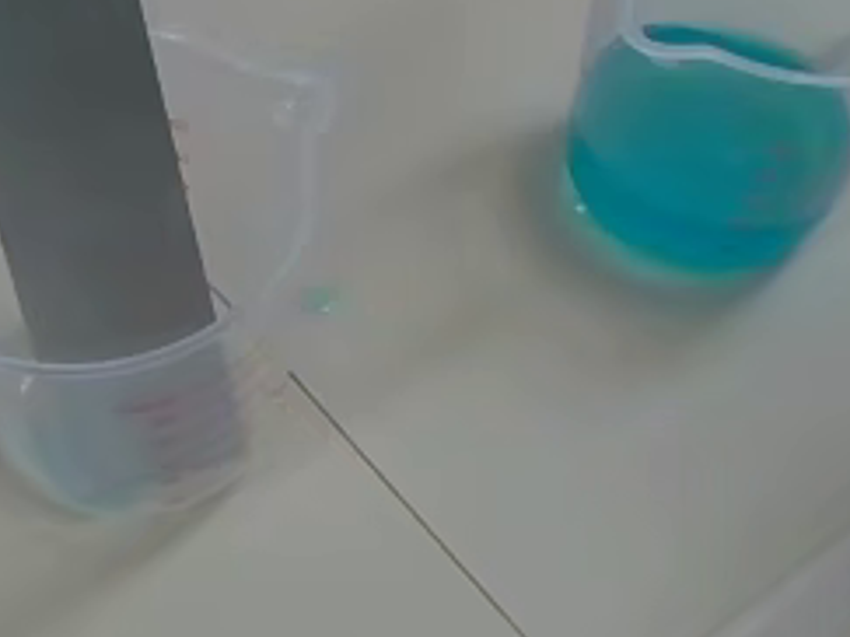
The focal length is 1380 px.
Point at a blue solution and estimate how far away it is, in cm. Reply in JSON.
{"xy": [701, 166], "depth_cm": 35.1}
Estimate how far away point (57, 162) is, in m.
0.298
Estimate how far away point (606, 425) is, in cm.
36.1
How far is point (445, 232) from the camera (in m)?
0.393
